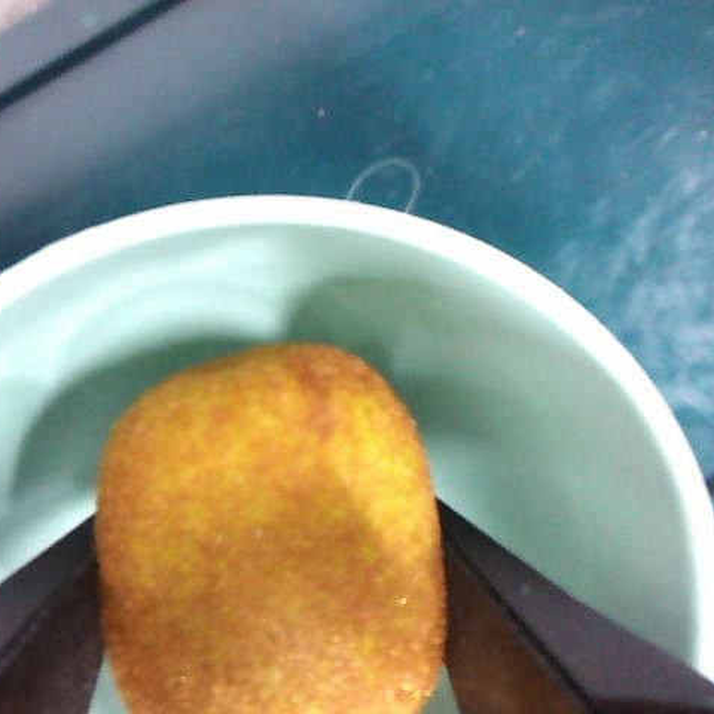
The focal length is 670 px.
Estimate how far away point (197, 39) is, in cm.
13.4
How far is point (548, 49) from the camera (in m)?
0.14
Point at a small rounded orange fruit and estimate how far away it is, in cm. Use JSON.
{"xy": [271, 528], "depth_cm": 9.0}
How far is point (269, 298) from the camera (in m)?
0.11
